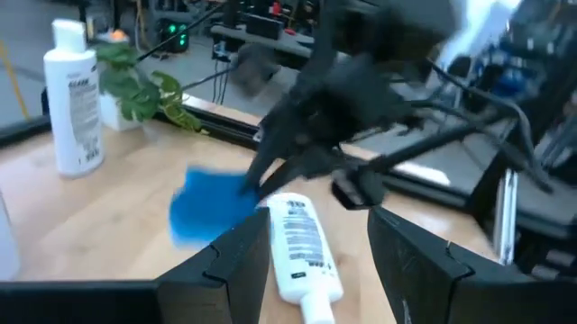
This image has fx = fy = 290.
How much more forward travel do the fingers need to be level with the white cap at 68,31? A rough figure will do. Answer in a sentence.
Looking down the gripper's axis, the fingertips are behind the white cap at 68,31 by 242mm.
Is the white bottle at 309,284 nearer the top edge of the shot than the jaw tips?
No.
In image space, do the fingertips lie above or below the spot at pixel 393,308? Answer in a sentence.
In the frame, the fingertips are above the spot at pixel 393,308.
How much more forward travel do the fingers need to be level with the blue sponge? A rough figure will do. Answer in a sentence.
Looking down the gripper's axis, the fingertips are behind the blue sponge by 104mm.
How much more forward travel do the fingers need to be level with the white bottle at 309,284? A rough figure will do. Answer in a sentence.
Looking down the gripper's axis, the fingertips are behind the white bottle at 309,284 by 127mm.
